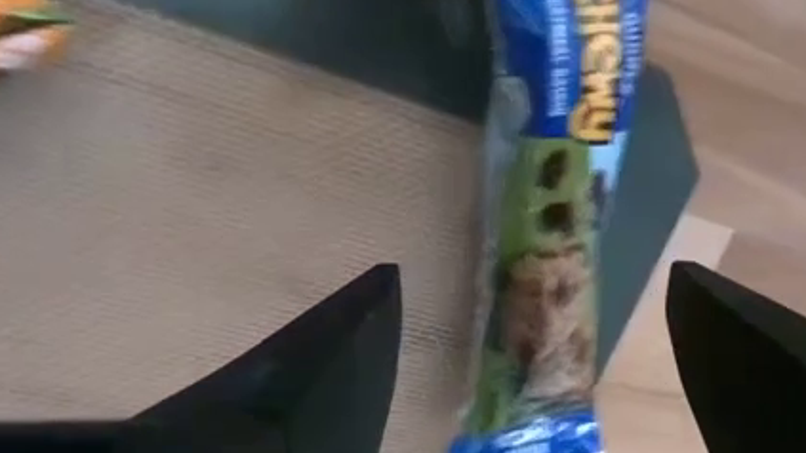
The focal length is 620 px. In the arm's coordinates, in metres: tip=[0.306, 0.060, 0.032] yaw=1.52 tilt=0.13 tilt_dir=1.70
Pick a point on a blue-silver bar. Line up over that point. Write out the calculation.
Blue-silver bar: at (551, 170)
Where the gripper would land: (510, 233)
Offset right in the image ≈ 0.008 m
Offset up in the image ≈ 0.014 m
Image right, in the arm's axes = (cos(yaw), sin(yaw)) = (cos(1.52), sin(1.52)) = (0.051, 0.999)
Image up, in the arm's axes = (-sin(yaw), cos(yaw)) = (-0.999, 0.051)
Move = offset right × image right + offset up × image up = 0.008 × (0.051, 0.999) + 0.014 × (-0.999, 0.051) = (-0.014, 0.009) m
Goal = tip + move = (0.306, 0.060) + (-0.014, 0.009) = (0.292, 0.069) m
Distance to move = √((-0.014)² + 0.009²) = 0.017 m
Lined up before the move (within 0.02 m)? 0.017 < 0.02, so yes
